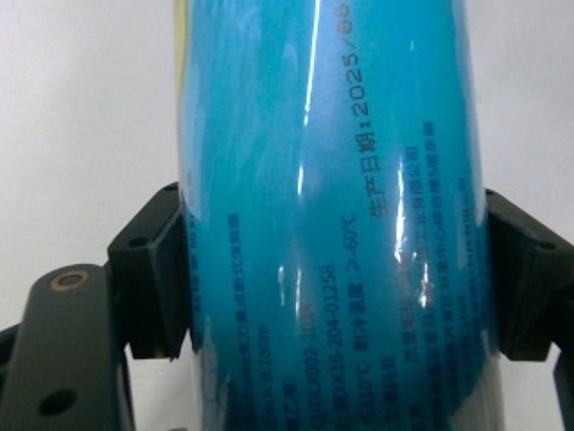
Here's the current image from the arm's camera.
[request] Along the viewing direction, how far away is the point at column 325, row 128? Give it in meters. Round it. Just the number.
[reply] 0.07
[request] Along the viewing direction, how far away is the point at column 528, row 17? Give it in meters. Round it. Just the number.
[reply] 0.15
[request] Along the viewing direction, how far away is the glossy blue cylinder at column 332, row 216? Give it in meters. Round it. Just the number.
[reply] 0.07
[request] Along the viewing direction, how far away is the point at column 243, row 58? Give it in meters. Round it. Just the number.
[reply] 0.07
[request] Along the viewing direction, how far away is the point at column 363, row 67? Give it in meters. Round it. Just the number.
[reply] 0.07
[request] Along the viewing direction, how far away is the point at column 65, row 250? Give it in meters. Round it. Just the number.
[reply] 0.14
